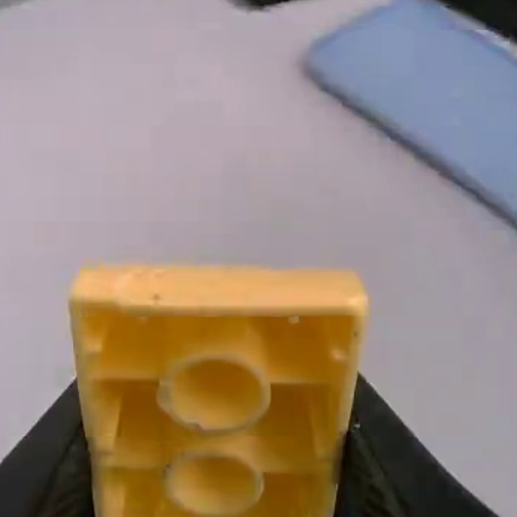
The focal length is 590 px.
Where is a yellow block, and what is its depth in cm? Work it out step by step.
Location: (217, 374)
Edges: (81, 398), (351, 398)
Apparent size = 351 - 81 = 270 px
Real size ≈ 3.0 cm
Distance = focal length * real size / apparent size = 590 * 3.0 / 270 = 6.6 cm
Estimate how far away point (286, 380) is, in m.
0.07
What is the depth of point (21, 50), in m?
0.45
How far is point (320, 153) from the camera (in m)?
0.48
